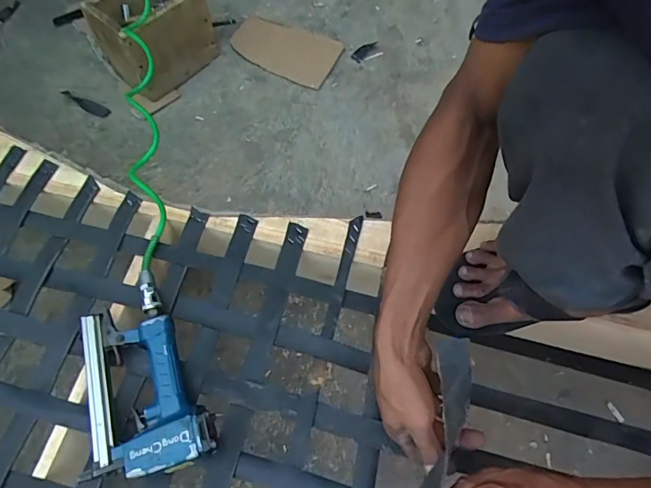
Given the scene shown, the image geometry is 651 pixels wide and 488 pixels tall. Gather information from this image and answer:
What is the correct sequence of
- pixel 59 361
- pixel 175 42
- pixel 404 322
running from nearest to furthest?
pixel 404 322, pixel 59 361, pixel 175 42

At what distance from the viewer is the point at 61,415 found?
50.9 centimetres

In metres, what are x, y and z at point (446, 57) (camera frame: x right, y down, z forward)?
(0.267, -0.413, 0.974)

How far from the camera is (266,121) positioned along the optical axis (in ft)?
2.940

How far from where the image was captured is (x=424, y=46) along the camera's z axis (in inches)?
39.28

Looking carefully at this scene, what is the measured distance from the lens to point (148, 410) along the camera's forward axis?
0.490m

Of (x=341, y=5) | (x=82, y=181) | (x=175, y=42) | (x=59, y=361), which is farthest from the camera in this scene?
(x=341, y=5)

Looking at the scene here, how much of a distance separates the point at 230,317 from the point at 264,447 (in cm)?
21.9

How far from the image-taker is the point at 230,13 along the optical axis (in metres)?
1.029

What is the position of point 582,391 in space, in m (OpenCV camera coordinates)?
(0.381, 0.218, 0.663)

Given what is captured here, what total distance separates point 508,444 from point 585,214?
0.497m

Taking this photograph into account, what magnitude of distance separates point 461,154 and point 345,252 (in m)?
0.254

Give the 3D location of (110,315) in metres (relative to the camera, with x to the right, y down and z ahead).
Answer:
(-0.270, 0.090, 0.548)

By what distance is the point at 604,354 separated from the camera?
676 mm

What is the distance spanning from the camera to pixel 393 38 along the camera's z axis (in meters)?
1.012

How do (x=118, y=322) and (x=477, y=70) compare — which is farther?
(x=118, y=322)

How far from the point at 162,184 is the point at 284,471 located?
0.567m

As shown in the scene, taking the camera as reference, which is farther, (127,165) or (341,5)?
(341,5)

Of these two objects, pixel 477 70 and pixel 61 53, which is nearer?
pixel 477 70

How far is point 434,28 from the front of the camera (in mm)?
1022

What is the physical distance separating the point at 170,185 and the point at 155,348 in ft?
1.352

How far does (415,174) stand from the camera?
41.1 cm

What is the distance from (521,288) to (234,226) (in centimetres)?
38.5
